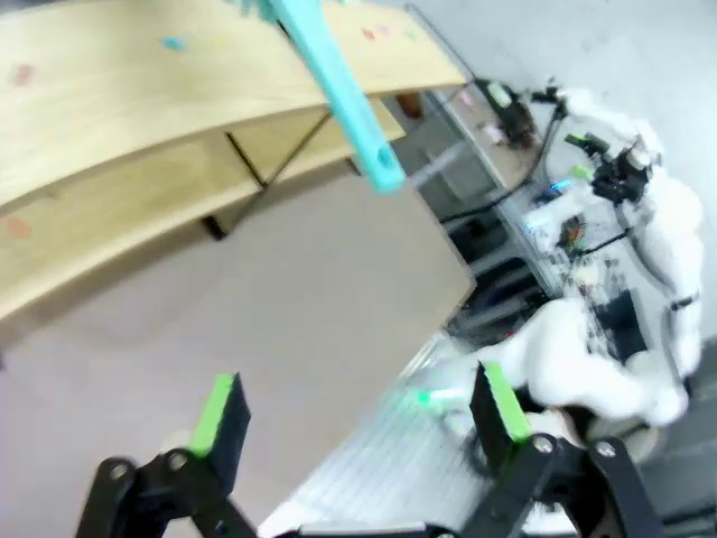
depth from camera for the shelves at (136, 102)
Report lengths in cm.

25.3 cm

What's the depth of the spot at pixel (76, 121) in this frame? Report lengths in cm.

21.7 cm

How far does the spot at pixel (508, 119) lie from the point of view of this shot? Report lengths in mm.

2053 mm

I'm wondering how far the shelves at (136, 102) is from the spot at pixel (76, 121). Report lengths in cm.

5.0 cm

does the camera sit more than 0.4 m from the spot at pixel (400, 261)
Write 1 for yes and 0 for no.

1

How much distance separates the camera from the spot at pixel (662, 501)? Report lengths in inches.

74.2 in

